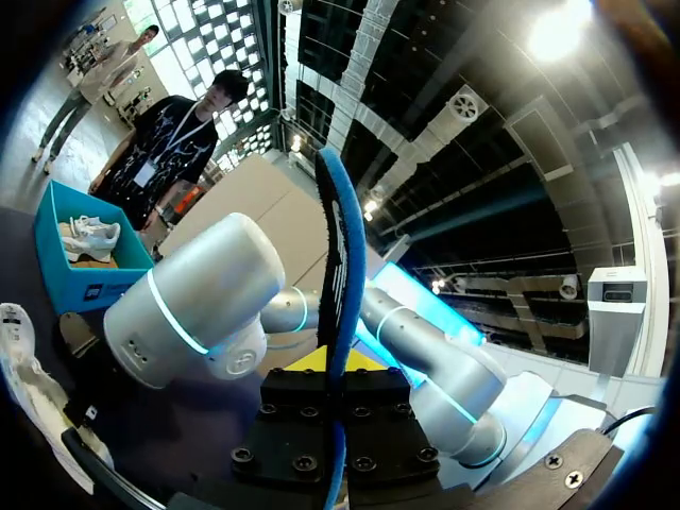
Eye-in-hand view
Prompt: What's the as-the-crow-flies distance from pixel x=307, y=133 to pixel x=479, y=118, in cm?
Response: 577.4 centimeters

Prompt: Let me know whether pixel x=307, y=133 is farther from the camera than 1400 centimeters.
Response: no

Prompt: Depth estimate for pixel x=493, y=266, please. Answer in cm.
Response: 531.0 centimeters

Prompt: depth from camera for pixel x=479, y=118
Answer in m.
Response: 3.071 meters

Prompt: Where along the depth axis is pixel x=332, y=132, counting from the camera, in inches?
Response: 242.7 inches

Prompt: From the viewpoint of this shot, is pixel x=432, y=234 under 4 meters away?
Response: no

